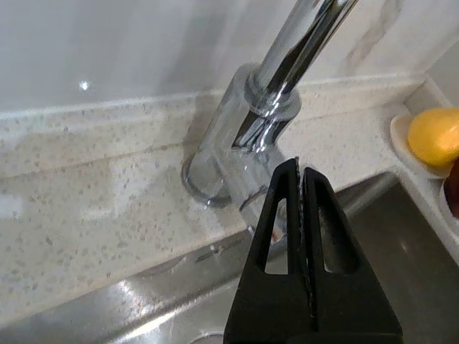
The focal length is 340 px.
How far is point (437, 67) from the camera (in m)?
0.487
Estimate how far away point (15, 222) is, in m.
0.198
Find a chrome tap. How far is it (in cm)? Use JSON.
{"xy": [227, 171], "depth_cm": 24.5}
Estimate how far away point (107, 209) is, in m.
0.227
